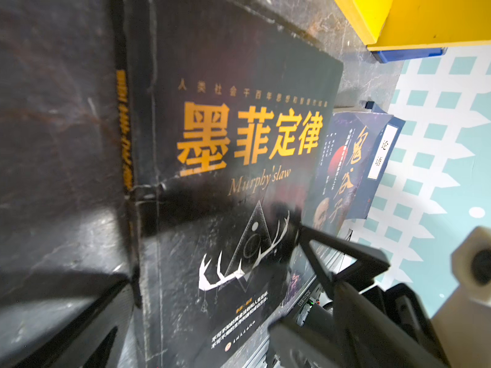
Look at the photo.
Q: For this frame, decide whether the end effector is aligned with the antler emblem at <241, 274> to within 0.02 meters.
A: no
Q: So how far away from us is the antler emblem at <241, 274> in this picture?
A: roughly 0.146 meters
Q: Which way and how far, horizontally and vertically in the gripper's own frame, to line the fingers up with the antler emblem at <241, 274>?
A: right by 0.008 meters / down by 0.034 meters
